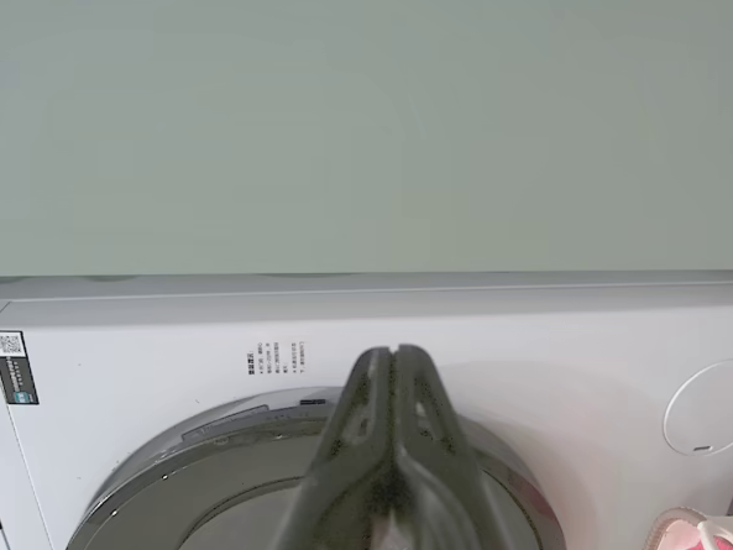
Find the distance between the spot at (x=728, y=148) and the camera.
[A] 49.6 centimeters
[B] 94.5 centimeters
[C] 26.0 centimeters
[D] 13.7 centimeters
A
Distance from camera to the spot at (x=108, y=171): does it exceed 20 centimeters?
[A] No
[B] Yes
B
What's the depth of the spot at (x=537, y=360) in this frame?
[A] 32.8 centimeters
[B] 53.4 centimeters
B
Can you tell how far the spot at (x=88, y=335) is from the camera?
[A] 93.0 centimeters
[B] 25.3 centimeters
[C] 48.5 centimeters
C
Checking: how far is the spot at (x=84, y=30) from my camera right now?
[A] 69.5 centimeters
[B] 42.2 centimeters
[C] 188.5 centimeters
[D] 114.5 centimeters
B
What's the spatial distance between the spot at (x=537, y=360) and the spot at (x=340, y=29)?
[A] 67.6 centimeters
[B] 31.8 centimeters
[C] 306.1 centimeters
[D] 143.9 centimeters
B
